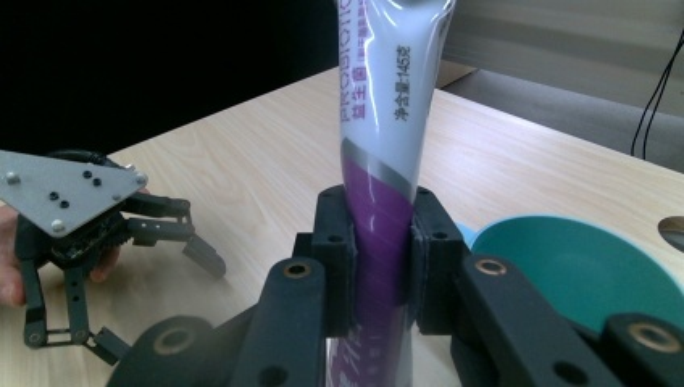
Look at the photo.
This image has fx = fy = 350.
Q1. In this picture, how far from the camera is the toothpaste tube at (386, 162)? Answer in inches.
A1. 3.2 in

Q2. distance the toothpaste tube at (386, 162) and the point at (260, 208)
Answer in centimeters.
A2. 31.4 cm

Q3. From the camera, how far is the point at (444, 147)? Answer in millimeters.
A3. 426 mm

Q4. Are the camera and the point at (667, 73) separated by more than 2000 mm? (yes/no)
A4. no

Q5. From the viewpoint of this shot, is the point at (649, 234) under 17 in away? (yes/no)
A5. yes

